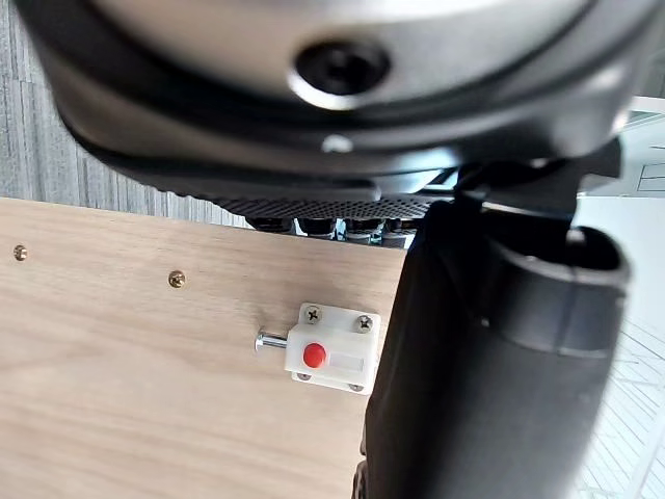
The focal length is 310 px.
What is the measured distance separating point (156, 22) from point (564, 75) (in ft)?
0.16

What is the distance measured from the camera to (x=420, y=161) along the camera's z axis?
1.91 inches

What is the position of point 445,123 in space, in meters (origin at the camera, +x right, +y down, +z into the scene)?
(0.014, -0.020, 0.043)

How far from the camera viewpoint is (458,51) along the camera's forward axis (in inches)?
1.44

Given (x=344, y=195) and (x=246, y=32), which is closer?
(x=246, y=32)

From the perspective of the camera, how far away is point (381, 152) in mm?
47

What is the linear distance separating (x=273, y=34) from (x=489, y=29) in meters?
0.02

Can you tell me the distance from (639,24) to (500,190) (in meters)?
0.03

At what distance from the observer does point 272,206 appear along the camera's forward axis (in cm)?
8.0

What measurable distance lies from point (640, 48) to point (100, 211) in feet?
0.65

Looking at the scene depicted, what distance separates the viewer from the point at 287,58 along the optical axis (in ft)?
0.12

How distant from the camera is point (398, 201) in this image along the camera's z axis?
6.7 cm

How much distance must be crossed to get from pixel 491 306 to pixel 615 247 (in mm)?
21

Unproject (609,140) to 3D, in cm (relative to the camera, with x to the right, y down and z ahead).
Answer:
(4.0, -1.9, 4.7)

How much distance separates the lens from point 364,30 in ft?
0.11

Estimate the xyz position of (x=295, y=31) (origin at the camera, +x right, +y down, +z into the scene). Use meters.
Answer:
(-0.006, -0.026, 0.035)

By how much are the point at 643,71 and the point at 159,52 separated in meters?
0.06

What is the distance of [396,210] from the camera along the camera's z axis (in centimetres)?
7.5

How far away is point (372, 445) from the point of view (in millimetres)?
61
